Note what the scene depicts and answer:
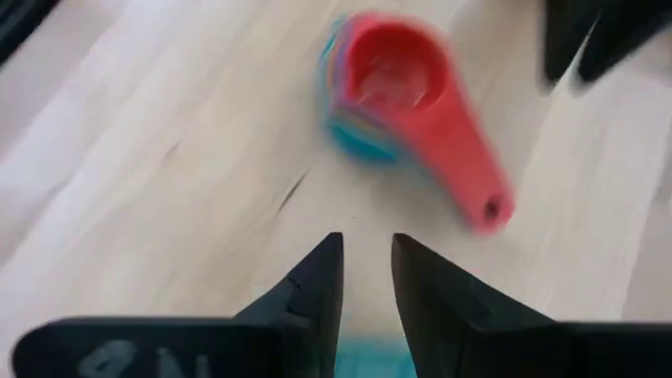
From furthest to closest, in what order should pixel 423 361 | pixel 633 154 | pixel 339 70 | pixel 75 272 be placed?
pixel 633 154, pixel 75 272, pixel 339 70, pixel 423 361

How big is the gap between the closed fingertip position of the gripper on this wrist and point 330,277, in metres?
0.040

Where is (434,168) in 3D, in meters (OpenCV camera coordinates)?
(0.052, -0.010, 0.179)

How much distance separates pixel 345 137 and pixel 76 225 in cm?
18.4

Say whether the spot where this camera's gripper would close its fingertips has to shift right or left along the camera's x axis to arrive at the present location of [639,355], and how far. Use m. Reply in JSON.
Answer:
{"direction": "right", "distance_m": 0.021}

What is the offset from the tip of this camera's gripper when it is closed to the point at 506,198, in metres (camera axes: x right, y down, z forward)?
(0.081, -0.013, 0.071)

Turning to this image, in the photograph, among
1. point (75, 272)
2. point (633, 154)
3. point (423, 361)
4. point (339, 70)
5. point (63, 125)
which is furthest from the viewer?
point (633, 154)

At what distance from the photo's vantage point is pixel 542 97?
26.2cm

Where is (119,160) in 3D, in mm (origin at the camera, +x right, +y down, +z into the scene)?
(-148, -19, 229)

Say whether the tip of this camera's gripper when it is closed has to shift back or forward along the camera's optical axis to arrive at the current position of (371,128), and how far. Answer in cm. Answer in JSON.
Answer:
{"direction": "forward", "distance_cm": 7.8}

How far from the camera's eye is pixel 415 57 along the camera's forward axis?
201mm

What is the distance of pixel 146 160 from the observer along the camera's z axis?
231 millimetres

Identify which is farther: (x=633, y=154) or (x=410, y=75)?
(x=633, y=154)

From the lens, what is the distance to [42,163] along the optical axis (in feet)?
0.740

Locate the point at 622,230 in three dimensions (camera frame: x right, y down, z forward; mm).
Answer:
(207, 31, 242)

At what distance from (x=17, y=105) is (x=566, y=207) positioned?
396mm

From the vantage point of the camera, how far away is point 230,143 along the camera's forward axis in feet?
0.779

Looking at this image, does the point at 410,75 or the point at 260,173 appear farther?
the point at 260,173

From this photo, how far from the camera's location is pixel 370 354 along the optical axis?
210mm

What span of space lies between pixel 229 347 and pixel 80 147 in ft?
0.853

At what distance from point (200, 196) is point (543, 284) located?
0.241 meters

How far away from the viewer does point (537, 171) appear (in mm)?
248

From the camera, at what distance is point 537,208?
241 mm

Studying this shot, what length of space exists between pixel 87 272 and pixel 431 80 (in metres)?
0.241

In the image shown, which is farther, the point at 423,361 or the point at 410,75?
the point at 410,75

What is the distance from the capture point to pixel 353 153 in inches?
9.37

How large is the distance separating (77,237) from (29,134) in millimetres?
82
